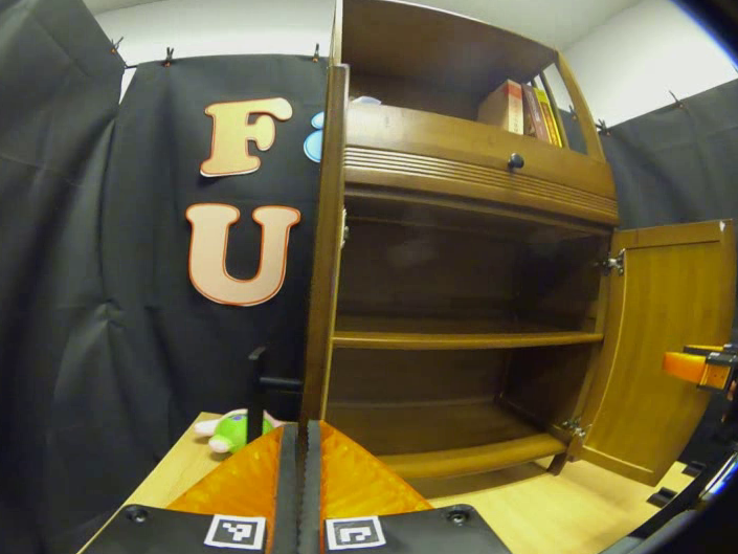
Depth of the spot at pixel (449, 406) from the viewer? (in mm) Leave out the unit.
841
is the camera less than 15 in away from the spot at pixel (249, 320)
no
